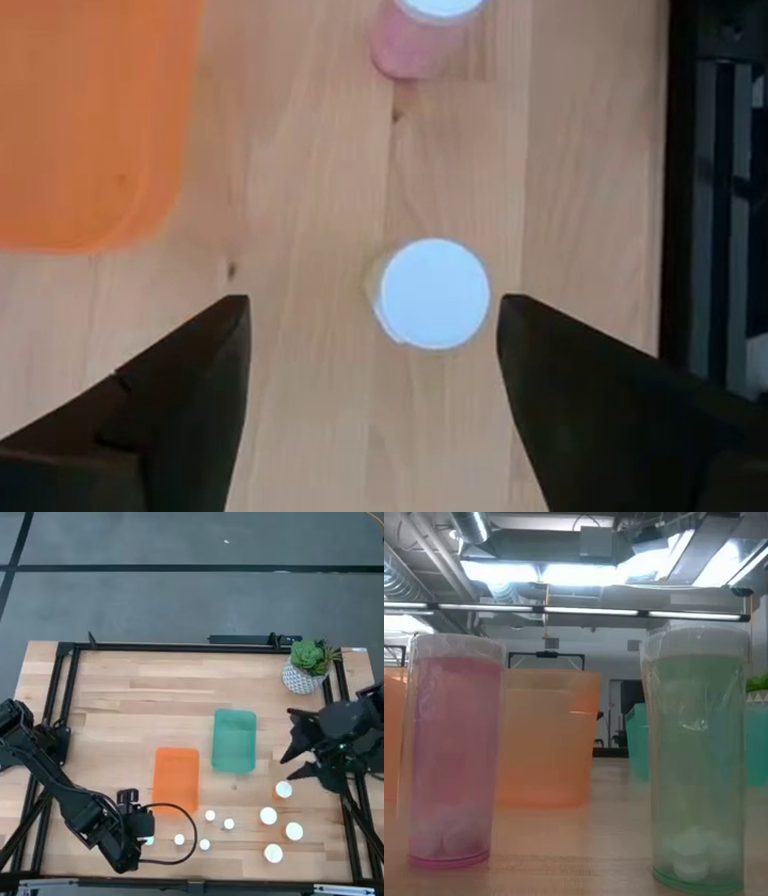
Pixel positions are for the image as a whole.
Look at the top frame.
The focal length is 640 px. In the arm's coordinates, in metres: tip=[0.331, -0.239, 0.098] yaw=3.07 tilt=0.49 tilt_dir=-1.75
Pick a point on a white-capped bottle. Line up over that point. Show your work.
White-capped bottle: at (435, 291)
Going straight down, the gripper lands at: (325, 321)
Gap right in the image ~ 0.021 m
Gap up in the image ~ 0.007 m
Image right, in the arm's axes = (cos(yaw), sin(yaw)) = (cos(3.07), sin(3.07)) = (-0.997, 0.072)
Image up, in the arm's axes = (-sin(yaw), cos(yaw)) = (-0.072, -0.997)
Move = gap right * image right + gap up * image up = 0.021 * (-0.997, 0.072) + 0.007 * (-0.072, -0.997) = (-0.021, -0.005) m
New position = tip + move = (0.331, -0.239) + (-0.021, -0.005) = (0.310, -0.244) m
Length of the move = sqrt((-0.021)**2 + (-0.005)**2) = 0.022 m
Lined up to begin with (within 0.02 m)? 0.022 >= 0.02, so no
